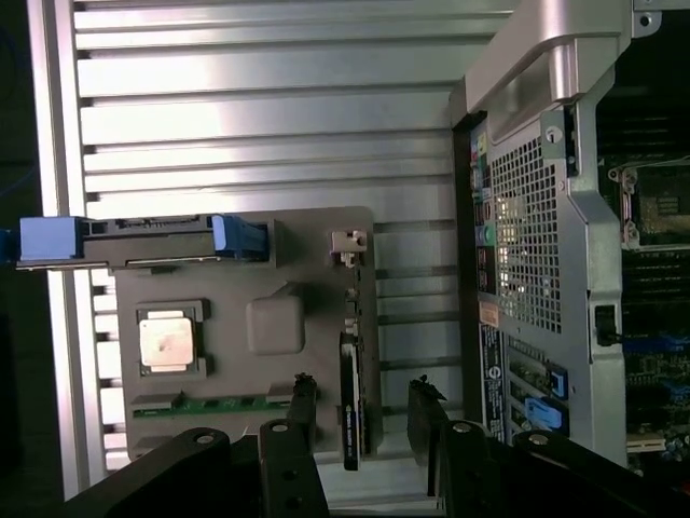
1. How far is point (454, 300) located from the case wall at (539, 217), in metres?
Roughly 0.14 metres
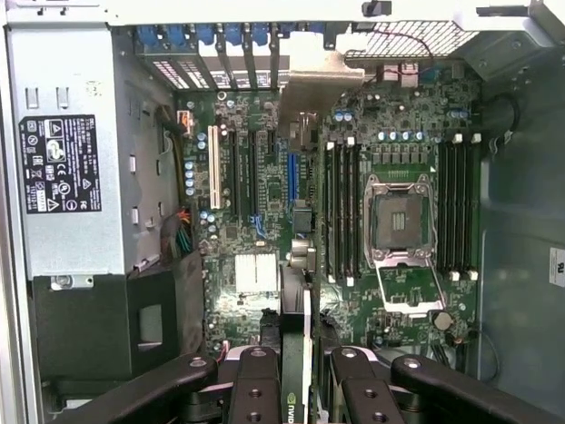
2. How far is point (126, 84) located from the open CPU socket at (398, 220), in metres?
Roughly 0.29 metres
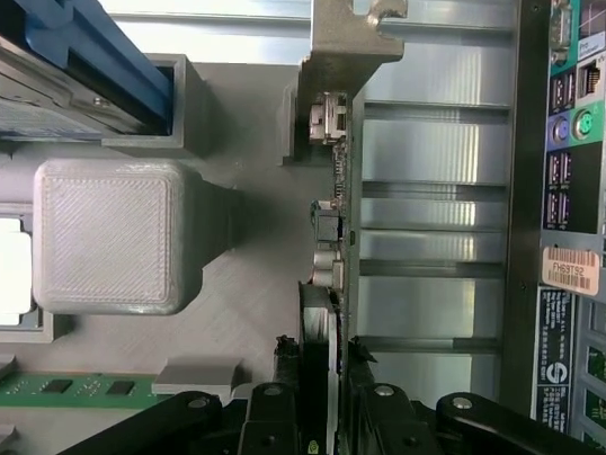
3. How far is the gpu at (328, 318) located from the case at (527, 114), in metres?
Roughly 0.15 metres
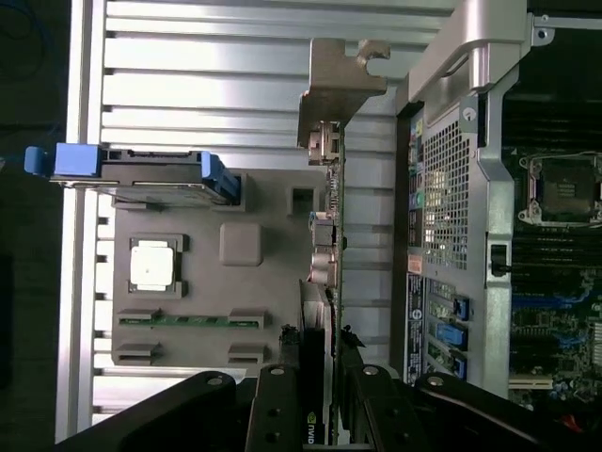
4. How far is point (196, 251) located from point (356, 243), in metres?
Roughly 0.17 metres
